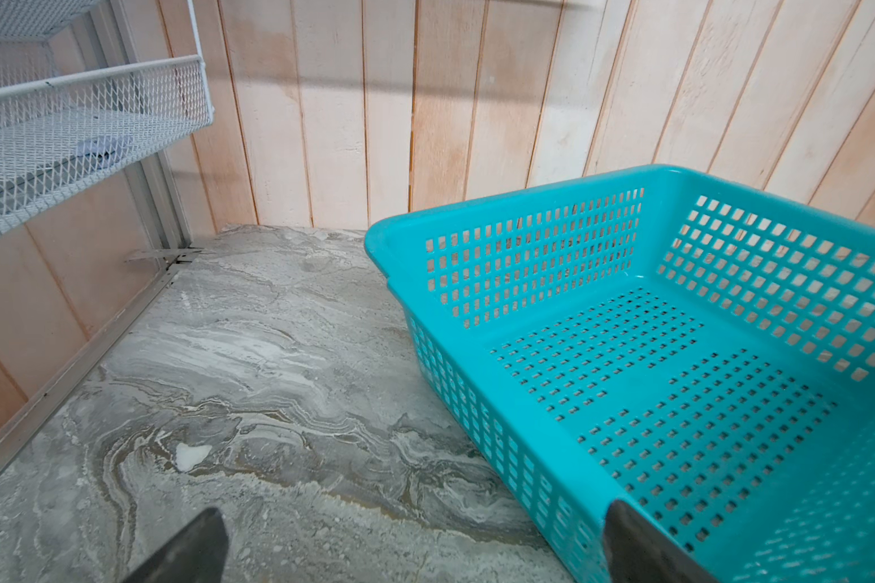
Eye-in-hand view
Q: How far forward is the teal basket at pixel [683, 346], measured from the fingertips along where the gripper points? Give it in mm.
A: about 192 millimetres
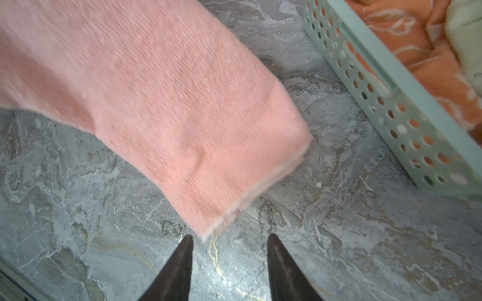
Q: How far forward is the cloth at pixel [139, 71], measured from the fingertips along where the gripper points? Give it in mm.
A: about 80 millimetres
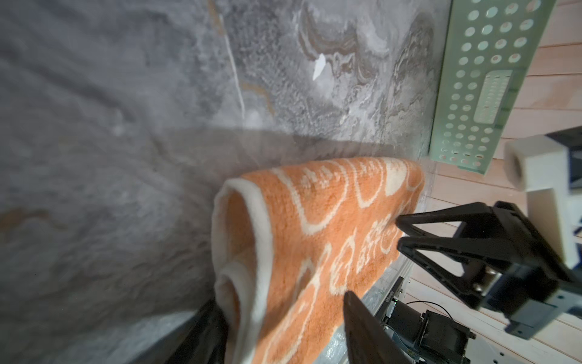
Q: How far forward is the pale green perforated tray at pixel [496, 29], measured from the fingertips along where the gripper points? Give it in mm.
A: about 205 millimetres
